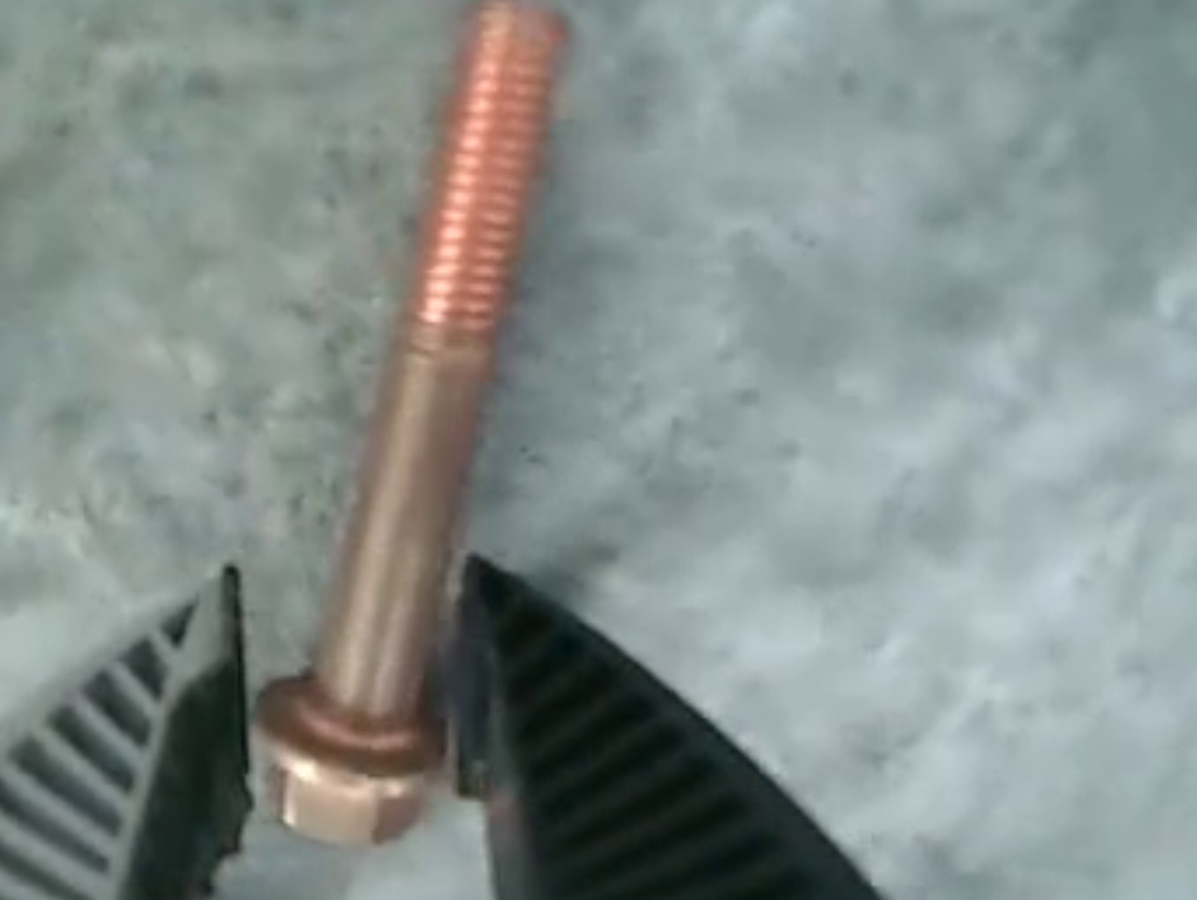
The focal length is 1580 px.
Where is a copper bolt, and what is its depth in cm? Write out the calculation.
Pixel: (439, 330)
Edges: (333, 842), (475, 6)
Apparent span = sqrt((475 - 333)^2 + (842 - 6)^2) = 848 px
Physical span ≈ 7.1 cm
Depth = focal length * physical span / apparent span = 1580 * 7.1 / 848 = 13.2 cm
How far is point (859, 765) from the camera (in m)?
0.15
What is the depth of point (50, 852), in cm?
9.9
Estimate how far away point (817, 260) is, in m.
0.13
